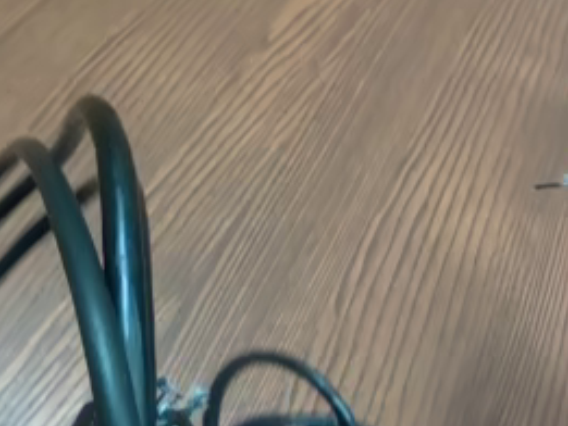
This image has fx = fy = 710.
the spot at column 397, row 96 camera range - 67 centimeters
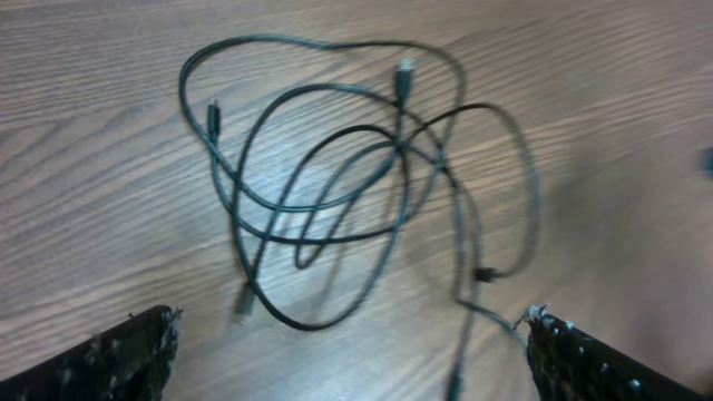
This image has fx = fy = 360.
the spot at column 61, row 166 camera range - 26 centimeters
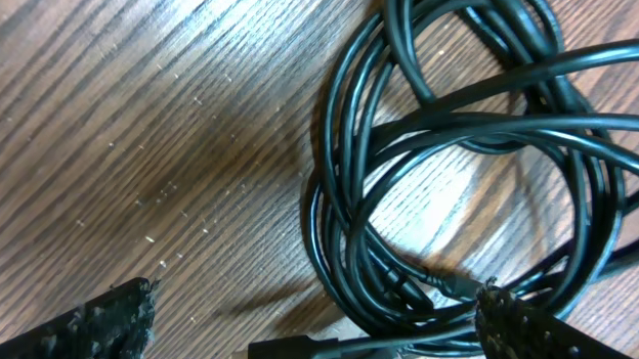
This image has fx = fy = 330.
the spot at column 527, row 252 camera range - 16 centimeters
